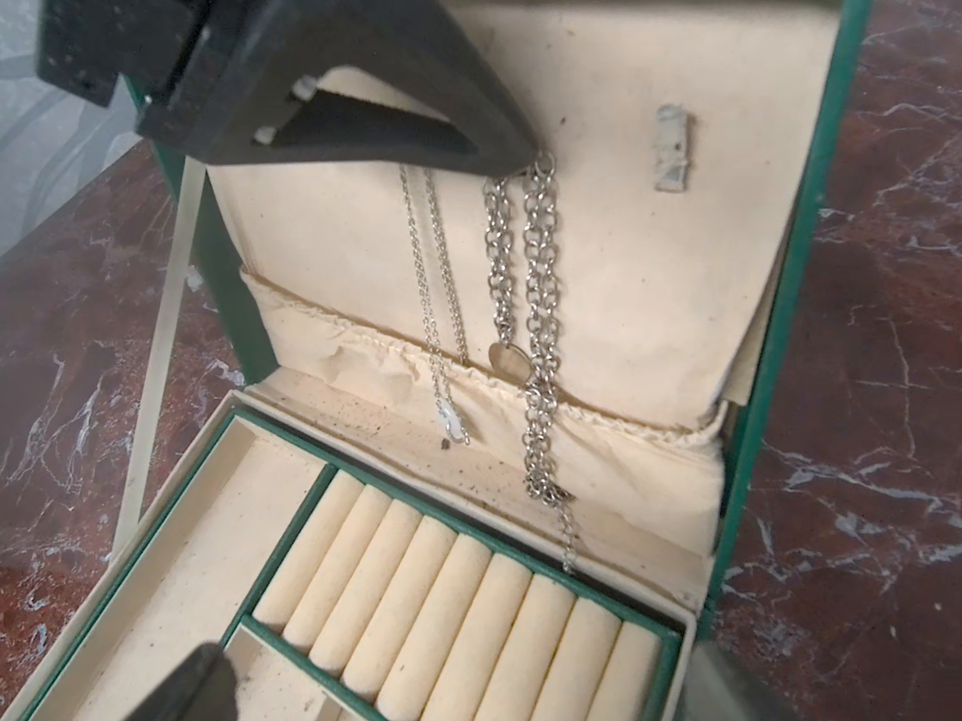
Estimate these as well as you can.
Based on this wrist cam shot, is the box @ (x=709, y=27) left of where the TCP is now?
No
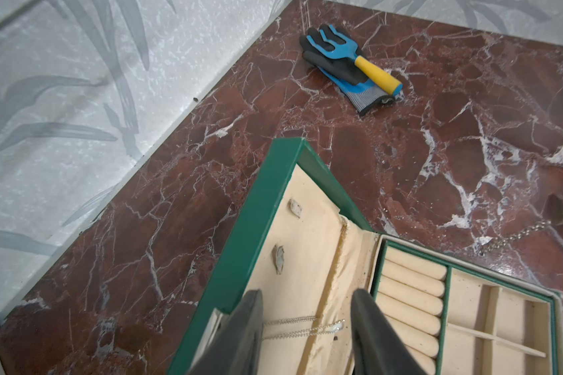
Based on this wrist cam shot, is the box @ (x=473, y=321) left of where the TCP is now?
No
